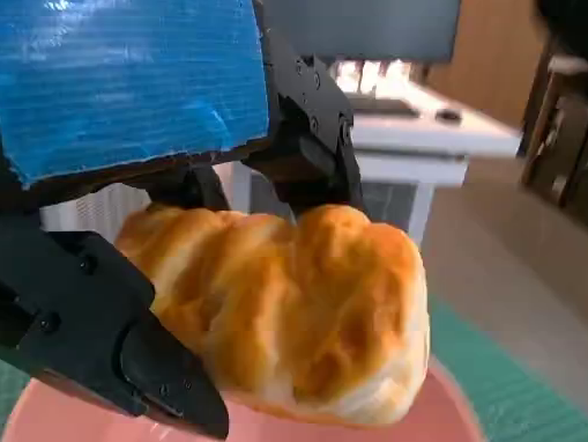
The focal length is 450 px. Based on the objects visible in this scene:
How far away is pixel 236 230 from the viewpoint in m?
0.126

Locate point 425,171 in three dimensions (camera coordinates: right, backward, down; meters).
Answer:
(0.334, -1.174, -0.125)

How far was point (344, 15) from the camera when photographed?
114.5 cm

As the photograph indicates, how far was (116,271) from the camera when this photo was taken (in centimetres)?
9.0

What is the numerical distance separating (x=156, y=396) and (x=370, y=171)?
43.39 inches

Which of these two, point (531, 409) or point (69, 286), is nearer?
point (69, 286)

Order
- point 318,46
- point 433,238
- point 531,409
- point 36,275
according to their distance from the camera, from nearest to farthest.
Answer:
point 36,275
point 531,409
point 318,46
point 433,238

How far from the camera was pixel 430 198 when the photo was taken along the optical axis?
4.430 feet

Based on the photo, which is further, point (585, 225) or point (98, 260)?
point (585, 225)

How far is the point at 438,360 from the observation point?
38.1 centimetres

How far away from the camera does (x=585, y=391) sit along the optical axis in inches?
52.26

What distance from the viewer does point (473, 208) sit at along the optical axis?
2599mm

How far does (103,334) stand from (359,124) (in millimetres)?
1081

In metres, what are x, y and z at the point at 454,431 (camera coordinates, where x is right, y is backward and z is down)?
(0.072, -0.205, 0.094)

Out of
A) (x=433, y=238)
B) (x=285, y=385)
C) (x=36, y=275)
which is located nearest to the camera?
(x=36, y=275)

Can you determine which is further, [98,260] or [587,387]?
[587,387]

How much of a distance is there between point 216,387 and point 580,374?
5.294ft

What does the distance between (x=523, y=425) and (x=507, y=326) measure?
139.6 cm

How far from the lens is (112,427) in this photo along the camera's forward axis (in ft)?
0.725

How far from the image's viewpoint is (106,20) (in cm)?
5.9

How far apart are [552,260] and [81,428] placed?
2260 mm

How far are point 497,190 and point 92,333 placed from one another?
10.372ft

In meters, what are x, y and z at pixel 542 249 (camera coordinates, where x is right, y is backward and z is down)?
(1.162, -2.176, 0.133)
